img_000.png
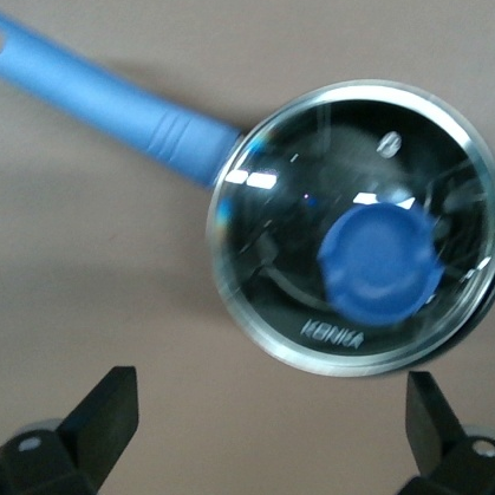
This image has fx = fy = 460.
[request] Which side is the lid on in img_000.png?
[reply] Right.
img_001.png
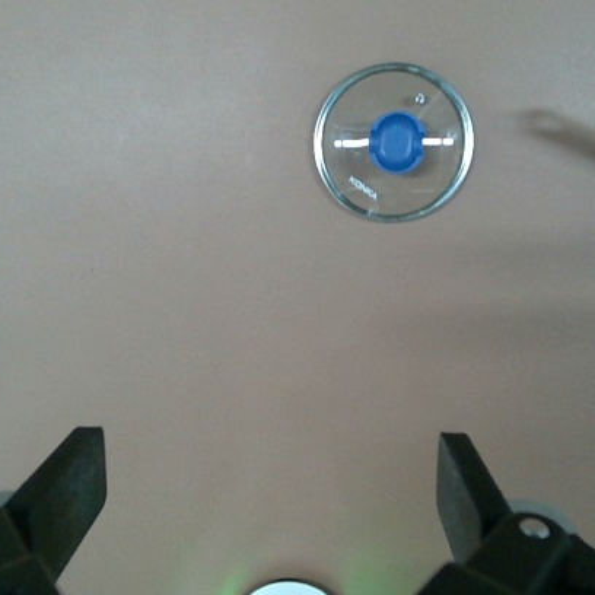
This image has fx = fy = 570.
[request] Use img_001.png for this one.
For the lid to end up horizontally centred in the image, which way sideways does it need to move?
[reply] Left.
